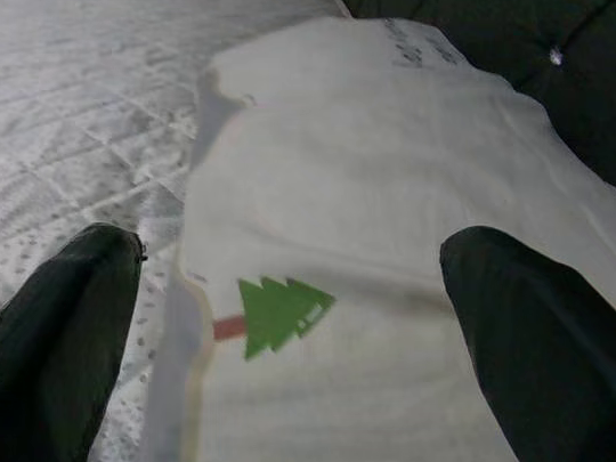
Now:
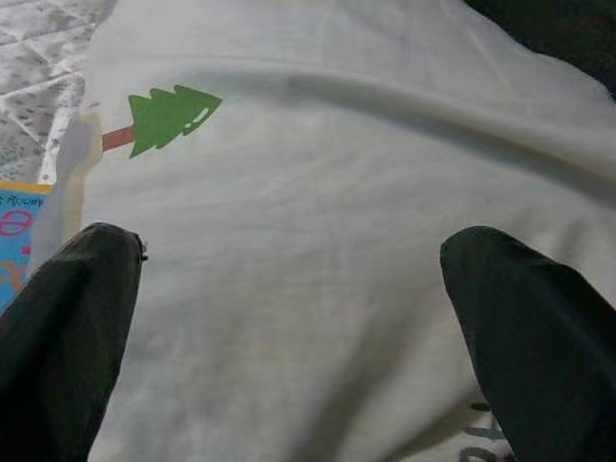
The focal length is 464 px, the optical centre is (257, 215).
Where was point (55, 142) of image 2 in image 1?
hidden
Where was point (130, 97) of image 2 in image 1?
[240, 282]
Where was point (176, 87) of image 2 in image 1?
[288, 280]
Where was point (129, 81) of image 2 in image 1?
[238, 261]
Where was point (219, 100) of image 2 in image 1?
[333, 299]
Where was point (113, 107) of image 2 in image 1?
[222, 289]
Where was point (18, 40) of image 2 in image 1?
[104, 145]
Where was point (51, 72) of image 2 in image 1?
[134, 178]
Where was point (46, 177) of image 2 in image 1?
hidden
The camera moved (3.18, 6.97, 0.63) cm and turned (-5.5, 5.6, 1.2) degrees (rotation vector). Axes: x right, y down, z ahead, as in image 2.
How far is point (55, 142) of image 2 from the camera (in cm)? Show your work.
Same point in image 1: hidden, so can't triangulate
Depth ≈ 42.7 cm
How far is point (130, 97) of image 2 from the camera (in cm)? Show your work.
Same point in image 1: (240, 282)
Lens distortion: small
With the camera's turn undone = (240, 282) rotated by (5.5, -5.6, -1.2) degrees = (196, 238)
Disparity in y = 238 - 97 = 141 px
Pixels from centre = 238 - 215 = 23 px
Depth = (focal length × move down - pixels from centre × move ahead) / disparity = (464 × 6.97 - 23 × 0.63) / 141 = (3234.08 - 14.49) / 141 = 3219.59 / 141 = 22.8 cm
